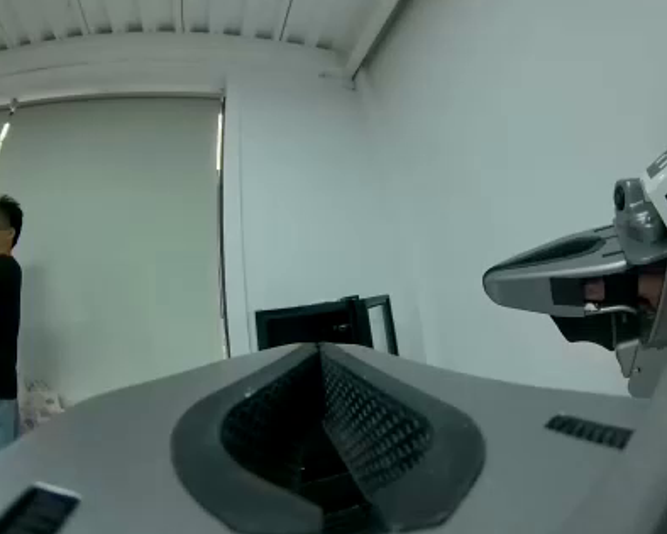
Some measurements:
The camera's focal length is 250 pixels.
Looking at pixel (393, 78) and pixel (126, 202), what sits nearer the lens is pixel (126, 202).
Looking at pixel (115, 222) and pixel (166, 102), what sits nearer the lens is pixel (115, 222).
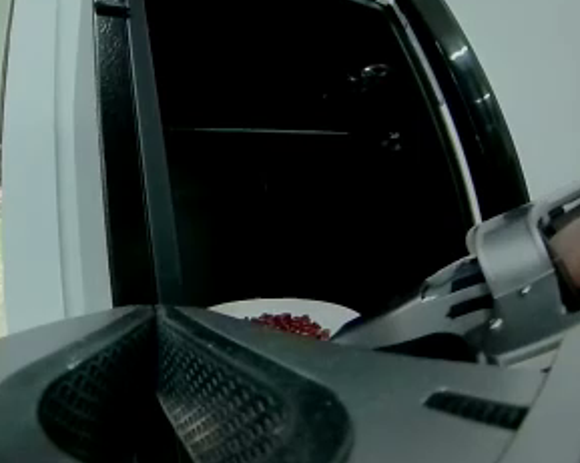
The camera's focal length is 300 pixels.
Looking at pixel (350, 79) and pixel (131, 49), what sits nearer the lens is pixel (131, 49).
Looking at pixel (123, 99) and pixel (61, 13), what sits nearer the lens is pixel (123, 99).
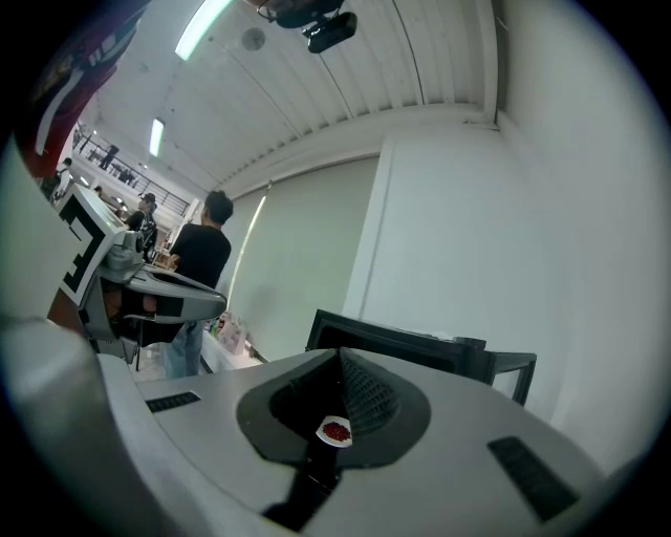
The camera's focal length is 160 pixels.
Looking at pixel (387, 148) and pixel (444, 221), what sits nearer the lens is pixel (444, 221).
